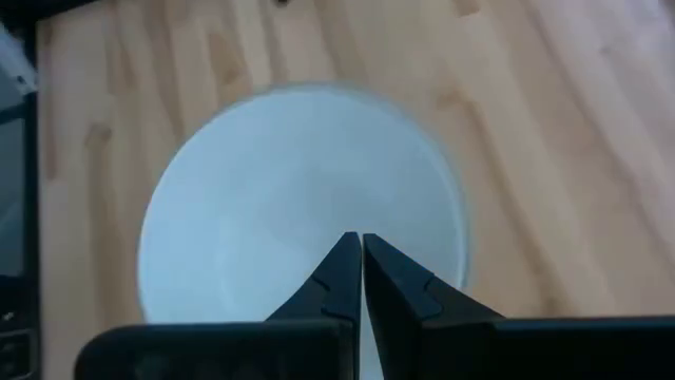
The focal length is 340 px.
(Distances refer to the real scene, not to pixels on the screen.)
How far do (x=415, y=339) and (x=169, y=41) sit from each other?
47.1 centimetres

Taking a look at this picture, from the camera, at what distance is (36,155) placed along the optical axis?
0.410 m

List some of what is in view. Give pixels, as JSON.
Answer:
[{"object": "bowls", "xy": [301, 201]}]

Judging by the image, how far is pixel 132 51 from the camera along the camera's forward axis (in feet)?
1.403

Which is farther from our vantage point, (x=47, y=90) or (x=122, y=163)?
(x=47, y=90)

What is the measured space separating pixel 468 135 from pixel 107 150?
15.79 inches

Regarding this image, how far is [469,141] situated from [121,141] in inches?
15.13

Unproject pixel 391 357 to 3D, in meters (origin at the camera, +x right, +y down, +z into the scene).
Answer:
(0.013, 0.038, 0.077)

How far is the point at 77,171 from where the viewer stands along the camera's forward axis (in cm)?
39.6

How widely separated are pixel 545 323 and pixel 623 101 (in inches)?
15.46

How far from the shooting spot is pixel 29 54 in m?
0.448

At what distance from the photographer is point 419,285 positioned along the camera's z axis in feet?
0.235

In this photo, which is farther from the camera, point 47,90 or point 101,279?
point 47,90

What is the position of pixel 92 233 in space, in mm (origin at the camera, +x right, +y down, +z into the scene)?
(-266, 49, 373)

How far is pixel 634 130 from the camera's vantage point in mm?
315

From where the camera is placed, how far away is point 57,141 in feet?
1.347

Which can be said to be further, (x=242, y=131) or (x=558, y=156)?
(x=558, y=156)

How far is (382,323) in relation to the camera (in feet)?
0.276
